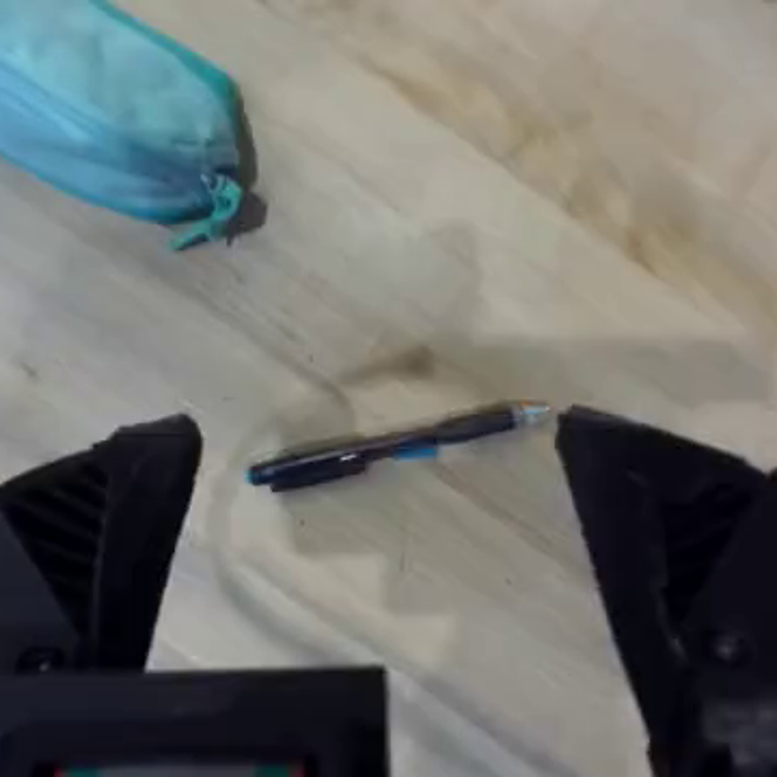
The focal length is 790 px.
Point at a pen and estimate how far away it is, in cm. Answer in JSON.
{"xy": [398, 445], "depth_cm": 37.2}
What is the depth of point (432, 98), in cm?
37.2
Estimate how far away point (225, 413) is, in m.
0.381
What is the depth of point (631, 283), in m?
0.372
